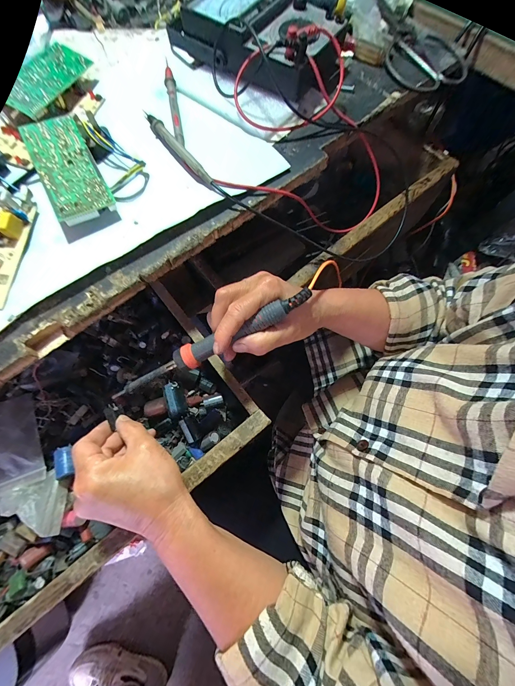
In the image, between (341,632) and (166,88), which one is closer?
(341,632)

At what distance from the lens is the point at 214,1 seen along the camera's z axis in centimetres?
30.5

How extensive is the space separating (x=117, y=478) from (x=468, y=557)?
25.8 centimetres

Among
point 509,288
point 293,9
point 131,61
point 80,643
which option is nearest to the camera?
point 509,288

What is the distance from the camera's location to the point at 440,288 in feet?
1.118

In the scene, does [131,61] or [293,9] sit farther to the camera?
[131,61]

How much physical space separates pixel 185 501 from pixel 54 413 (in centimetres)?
21.2

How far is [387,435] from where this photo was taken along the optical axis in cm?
26.4

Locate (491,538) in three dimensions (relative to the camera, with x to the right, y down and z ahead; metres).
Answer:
(0.142, 0.119, 0.167)

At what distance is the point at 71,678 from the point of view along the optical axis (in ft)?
2.515

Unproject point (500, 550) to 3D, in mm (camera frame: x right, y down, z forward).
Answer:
(141, 121, 159)

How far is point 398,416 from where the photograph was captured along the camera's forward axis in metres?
0.263

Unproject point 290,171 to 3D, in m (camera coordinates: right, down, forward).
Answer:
(0.036, -0.187, 0.299)

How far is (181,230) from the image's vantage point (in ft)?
0.916

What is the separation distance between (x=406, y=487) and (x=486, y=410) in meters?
0.088

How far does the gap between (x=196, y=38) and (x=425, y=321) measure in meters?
0.415

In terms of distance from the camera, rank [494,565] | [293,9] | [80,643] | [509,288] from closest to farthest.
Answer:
[494,565] < [509,288] < [293,9] < [80,643]

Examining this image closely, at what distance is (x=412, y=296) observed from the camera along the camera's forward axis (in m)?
0.326

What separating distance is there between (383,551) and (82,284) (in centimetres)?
34.9

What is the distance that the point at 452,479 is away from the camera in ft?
0.669

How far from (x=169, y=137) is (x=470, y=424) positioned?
387mm

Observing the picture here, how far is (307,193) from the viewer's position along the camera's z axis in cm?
49.6

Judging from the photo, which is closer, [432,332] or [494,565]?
[494,565]
